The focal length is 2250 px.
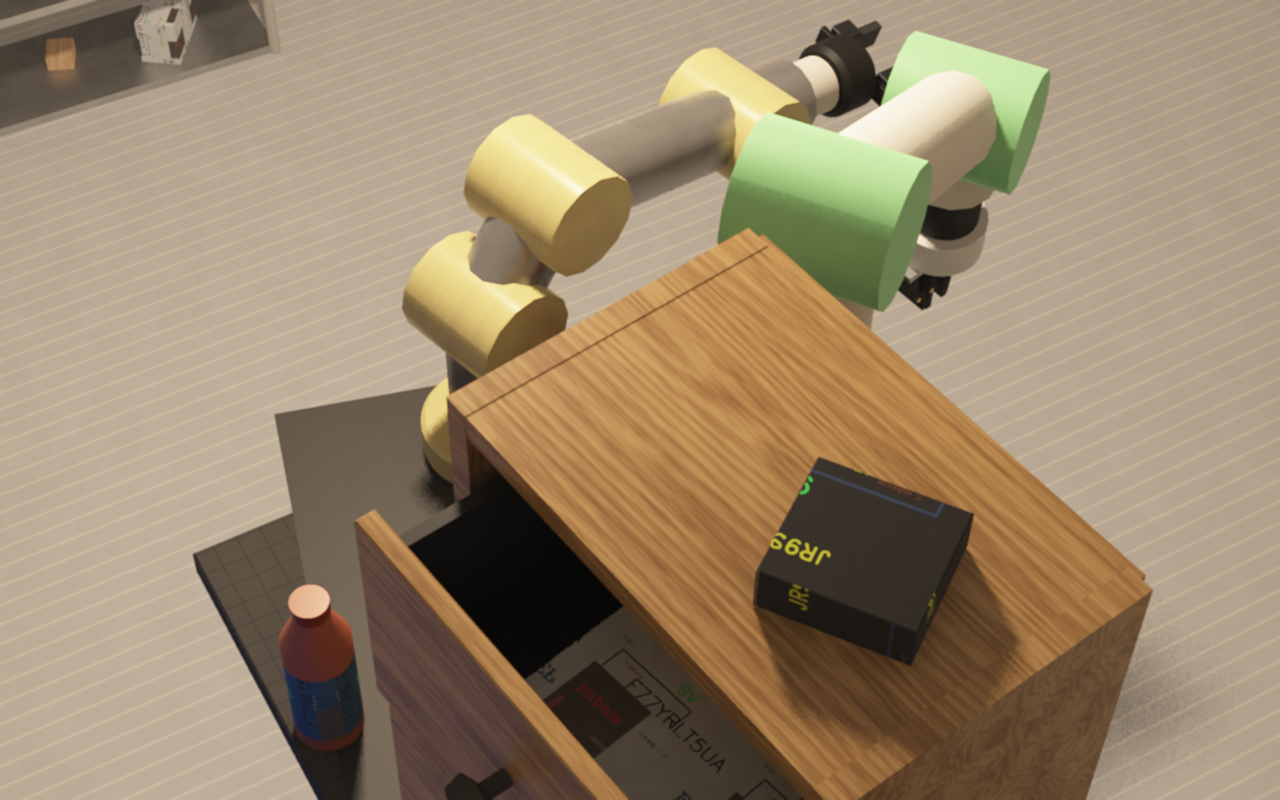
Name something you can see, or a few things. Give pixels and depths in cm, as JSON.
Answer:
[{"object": "box", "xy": [863, 560], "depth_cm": 101.1}]

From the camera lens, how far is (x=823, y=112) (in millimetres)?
2049

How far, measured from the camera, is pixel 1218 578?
115.15 inches

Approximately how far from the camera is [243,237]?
10.833 feet

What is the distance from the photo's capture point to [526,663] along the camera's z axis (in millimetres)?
1201

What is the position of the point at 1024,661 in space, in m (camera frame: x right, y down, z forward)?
(0.172, 0.117, 1.009)

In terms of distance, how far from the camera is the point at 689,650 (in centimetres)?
101.1

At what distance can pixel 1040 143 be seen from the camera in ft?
11.329

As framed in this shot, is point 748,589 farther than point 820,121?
No

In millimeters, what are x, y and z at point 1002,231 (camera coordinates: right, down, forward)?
(536, -249, 3329)

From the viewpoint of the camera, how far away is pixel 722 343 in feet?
3.710

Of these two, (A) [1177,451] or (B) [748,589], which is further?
(A) [1177,451]

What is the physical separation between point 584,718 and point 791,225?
0.355 metres

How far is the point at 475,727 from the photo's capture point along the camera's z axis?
107.7 cm

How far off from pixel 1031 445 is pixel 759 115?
124.3cm

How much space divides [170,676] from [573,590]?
1.685 m

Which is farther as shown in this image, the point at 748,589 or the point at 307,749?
the point at 307,749

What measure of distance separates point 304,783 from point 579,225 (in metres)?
1.165
